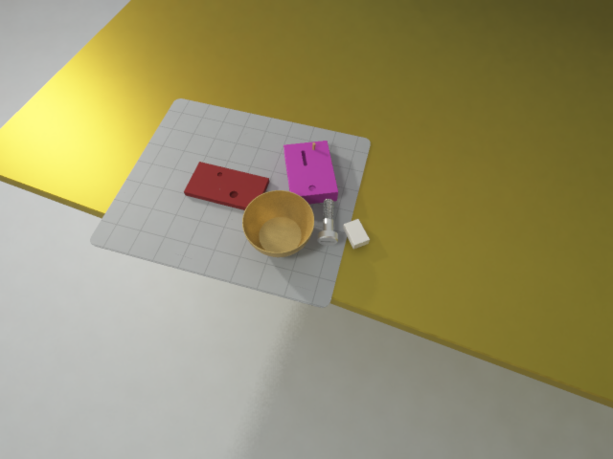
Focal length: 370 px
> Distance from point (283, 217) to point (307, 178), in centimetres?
approximately 7.2 centimetres
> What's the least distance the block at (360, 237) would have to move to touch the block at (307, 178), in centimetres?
approximately 4.9 centimetres
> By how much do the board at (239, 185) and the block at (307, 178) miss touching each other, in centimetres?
approximately 3.0 centimetres
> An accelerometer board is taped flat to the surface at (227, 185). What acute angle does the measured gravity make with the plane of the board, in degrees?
approximately 90°
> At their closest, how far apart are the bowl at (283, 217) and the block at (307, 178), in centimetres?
approximately 1.0 centimetres
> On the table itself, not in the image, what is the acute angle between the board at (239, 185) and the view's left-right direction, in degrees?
approximately 16°
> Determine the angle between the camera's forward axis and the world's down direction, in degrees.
approximately 28°
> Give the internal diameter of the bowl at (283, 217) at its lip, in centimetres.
approximately 9.8 centimetres
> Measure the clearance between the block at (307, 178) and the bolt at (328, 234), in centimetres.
approximately 0.7 centimetres
